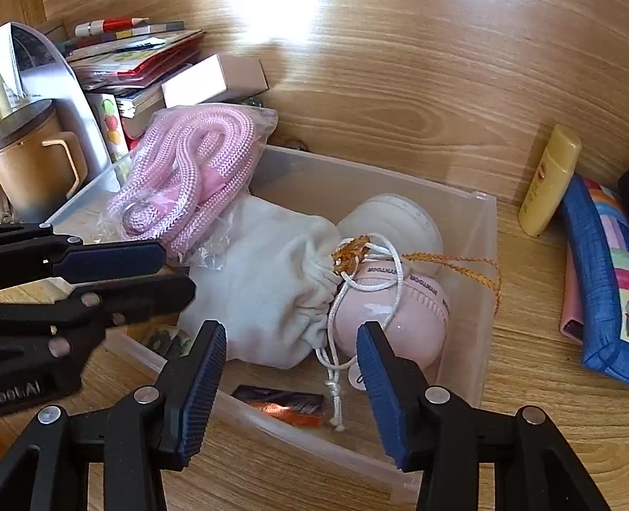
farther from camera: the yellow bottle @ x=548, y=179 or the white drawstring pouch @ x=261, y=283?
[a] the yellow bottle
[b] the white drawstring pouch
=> a
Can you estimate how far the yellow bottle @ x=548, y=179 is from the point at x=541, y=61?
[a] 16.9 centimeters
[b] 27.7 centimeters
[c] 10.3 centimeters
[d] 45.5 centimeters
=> c
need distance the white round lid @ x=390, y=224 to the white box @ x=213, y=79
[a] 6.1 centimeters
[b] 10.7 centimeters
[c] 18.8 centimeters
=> c
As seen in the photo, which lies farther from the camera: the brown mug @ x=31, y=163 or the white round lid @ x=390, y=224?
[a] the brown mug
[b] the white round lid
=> a
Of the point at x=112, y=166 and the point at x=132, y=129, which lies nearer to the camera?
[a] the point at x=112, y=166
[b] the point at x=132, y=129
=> a
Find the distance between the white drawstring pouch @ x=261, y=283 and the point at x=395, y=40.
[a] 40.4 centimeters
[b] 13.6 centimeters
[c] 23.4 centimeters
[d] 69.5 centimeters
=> c
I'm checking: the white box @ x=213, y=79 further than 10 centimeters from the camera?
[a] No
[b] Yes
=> b
